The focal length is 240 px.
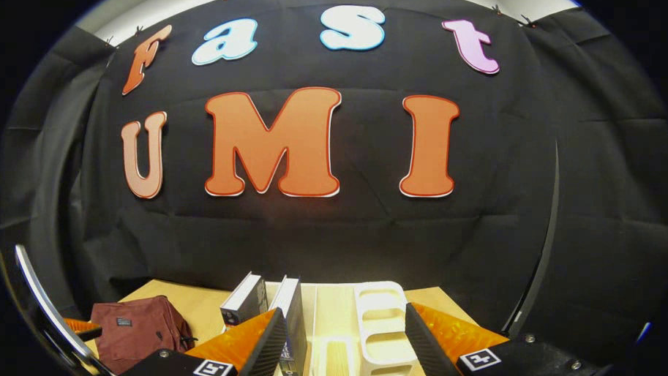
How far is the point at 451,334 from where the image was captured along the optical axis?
8.7cm

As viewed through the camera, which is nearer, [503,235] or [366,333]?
[366,333]

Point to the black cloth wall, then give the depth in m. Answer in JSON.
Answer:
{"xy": [333, 230], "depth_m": 0.603}

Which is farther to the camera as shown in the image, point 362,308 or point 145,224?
point 145,224

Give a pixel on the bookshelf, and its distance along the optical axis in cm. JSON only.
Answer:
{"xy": [377, 332], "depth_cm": 32.2}

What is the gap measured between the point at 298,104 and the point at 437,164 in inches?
15.19

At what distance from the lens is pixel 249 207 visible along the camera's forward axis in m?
0.58

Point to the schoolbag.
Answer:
[139, 332]

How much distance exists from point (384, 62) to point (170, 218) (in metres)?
0.79

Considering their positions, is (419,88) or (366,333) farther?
(419,88)

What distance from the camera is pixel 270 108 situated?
0.54 meters

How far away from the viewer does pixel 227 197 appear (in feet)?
1.88

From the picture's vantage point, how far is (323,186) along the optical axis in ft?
1.86

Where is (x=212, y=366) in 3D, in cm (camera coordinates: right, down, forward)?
(-4.9, 7.8, 5.8)

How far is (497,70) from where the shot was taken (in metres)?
0.54

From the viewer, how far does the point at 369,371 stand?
0.25 meters

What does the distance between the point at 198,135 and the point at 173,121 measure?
0.11 metres

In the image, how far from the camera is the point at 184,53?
52.3cm

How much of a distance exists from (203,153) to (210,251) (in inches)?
12.75

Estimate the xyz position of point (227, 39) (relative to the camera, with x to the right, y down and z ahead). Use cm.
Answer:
(-31.5, -51.9, 52.6)
